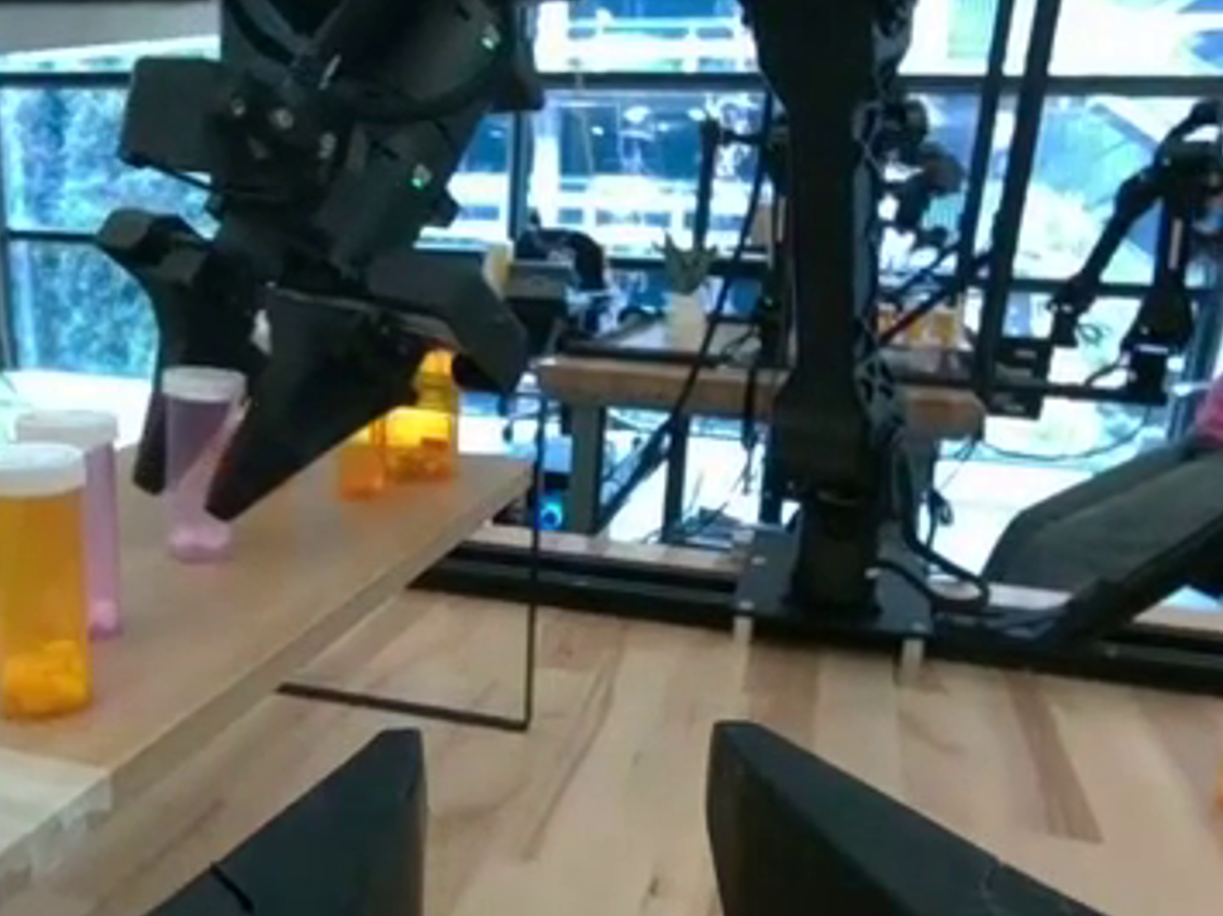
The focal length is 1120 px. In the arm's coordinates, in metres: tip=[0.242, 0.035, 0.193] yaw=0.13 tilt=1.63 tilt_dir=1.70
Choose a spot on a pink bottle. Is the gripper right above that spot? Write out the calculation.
Pink bottle: at (198, 470)
Going straight down, the gripper lands: below the picture
Offset right in the picture ≈ -0.099 m
Offset up in the picture ≈ 0.272 m
Picture right, in the arm's axes = (cos(yaw), sin(yaw)) = (cos(0.13), sin(0.13)) = (0.992, 0.130)
Picture up, in the arm's axes = (-sin(yaw), cos(yaw)) = (-0.130, 0.992)
Move = offset right × picture right + offset up × picture up = -0.099 × (0.992, 0.130) + 0.272 × (-0.130, 0.992) = (-0.134, 0.257) m
New position = tip + move = (0.242, 0.035) + (-0.134, 0.257) = (0.108, 0.292) m
Distance to move = √((-0.134)² + 0.257²) = 0.290 m
Lined up (within 0.02 m)? 0.290 ≥ 0.02, so no
